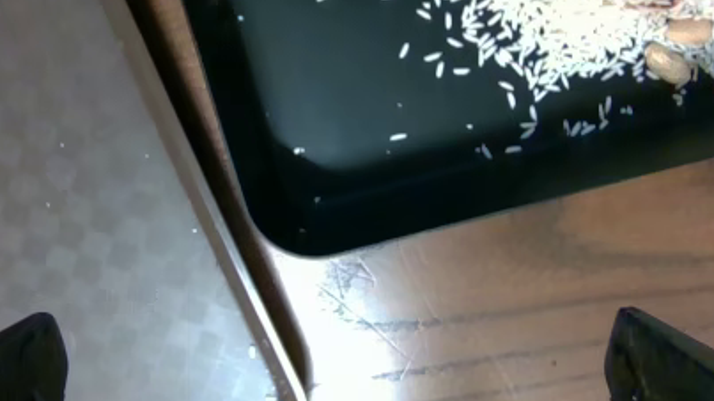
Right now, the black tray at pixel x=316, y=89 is 15cm from the gripper tips.
